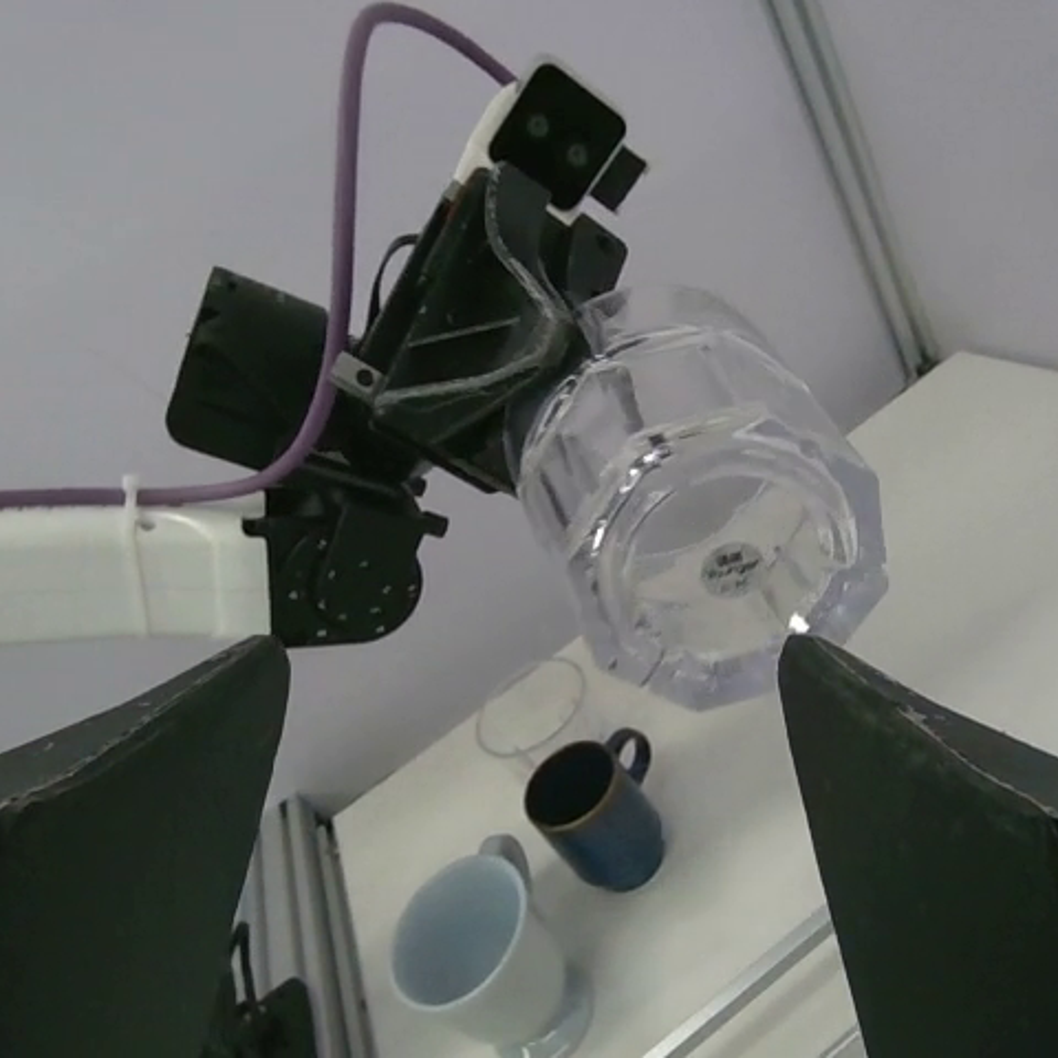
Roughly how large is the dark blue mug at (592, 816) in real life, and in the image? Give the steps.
Actual size ≈ 8.7 cm
Opposite edges: (582, 741), (603, 887)
Size in the image = √((603 − 582)² + (887 − 741)²) = 148 px
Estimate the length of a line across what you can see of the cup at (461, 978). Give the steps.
Actual size ≈ 8.0 cm
Opposite edges: (408, 1004), (551, 935)
Size in the image = √((551 − 408)² + (1004 − 935)²) = 159 px
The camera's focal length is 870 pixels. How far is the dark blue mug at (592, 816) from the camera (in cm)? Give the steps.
Depth = focal length × actual size / size in the image = 870 × 8.7 / 148 = 51.1 cm
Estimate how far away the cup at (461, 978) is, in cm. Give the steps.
Depth = focal length × actual size / size in the image = 870 × 8.0 / 159 = 43.8 cm
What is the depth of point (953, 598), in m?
0.575
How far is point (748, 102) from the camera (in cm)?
71.3
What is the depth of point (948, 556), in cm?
60.5
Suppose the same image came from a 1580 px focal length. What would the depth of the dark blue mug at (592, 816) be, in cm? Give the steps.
Depth = focal length × actual size / size in the image = 1580 × 8.7 / 148 = 92.9 cm
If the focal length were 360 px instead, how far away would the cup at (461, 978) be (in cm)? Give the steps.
Depth = focal length × actual size / size in the image = 360 × 8.0 / 159 = 18.1 cm
